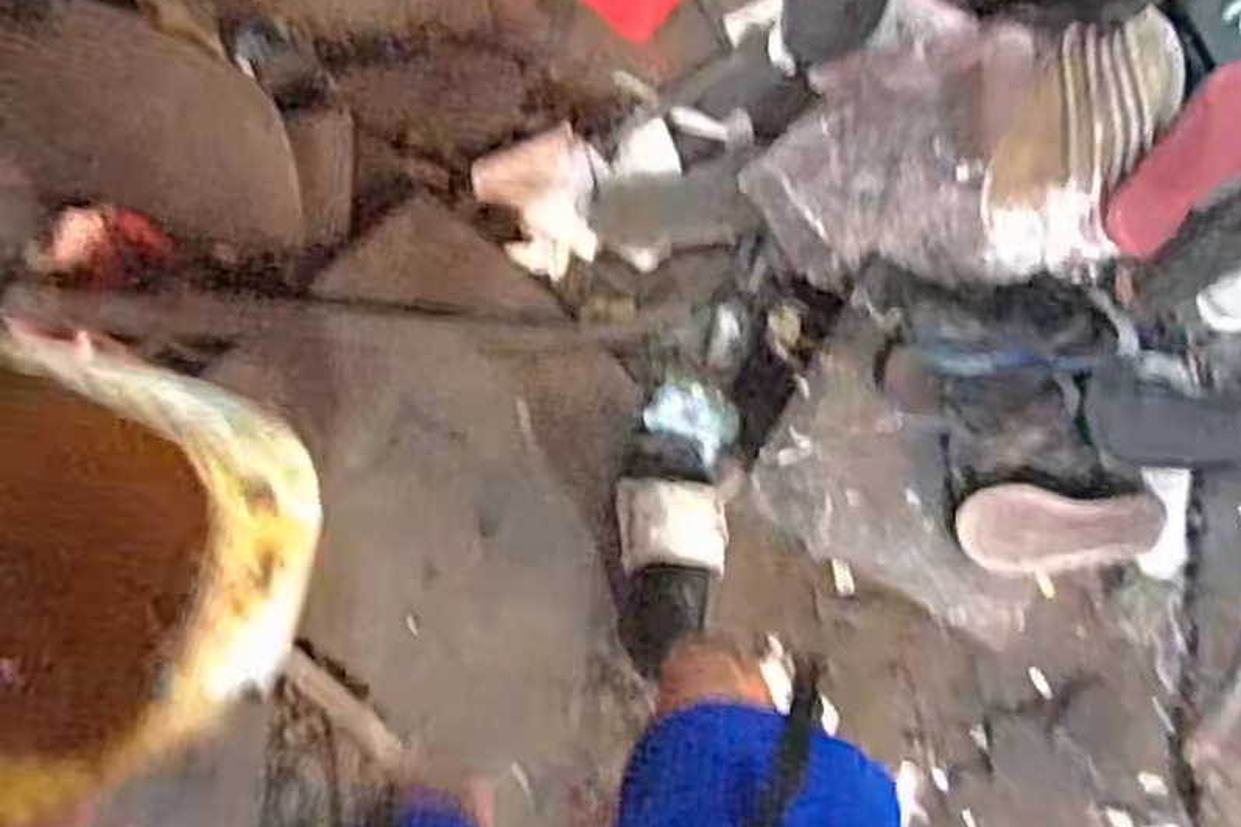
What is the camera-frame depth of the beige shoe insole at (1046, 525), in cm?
123.4
